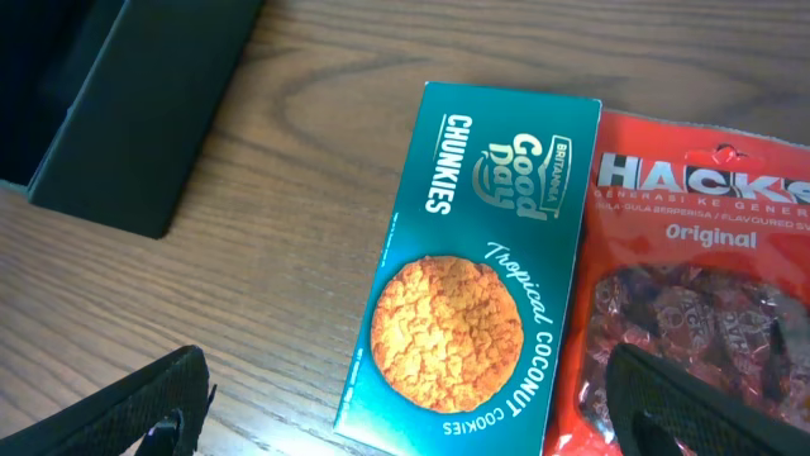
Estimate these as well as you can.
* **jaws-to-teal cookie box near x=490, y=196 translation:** Right by 1.5 inches, up by 0.4 inches and forward by 3.6 inches.
